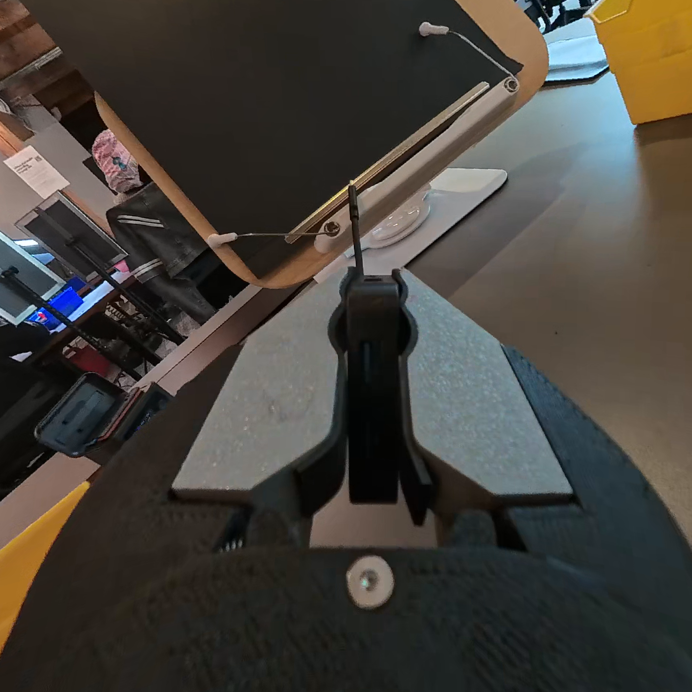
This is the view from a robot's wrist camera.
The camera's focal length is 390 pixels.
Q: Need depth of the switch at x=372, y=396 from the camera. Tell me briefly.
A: Somewhere near 10 centimeters.
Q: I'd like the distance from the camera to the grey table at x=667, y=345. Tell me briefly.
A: The depth is 18 centimeters.
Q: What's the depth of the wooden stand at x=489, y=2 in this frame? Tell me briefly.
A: 31 centimeters.
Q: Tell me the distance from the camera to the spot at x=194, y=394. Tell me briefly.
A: Depth: 9 centimeters.
